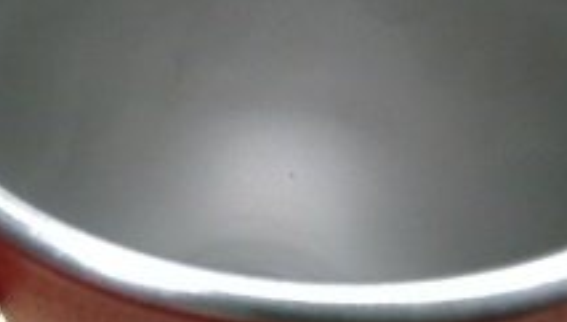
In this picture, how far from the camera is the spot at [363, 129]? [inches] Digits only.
4.7
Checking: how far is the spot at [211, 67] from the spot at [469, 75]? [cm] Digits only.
4.8
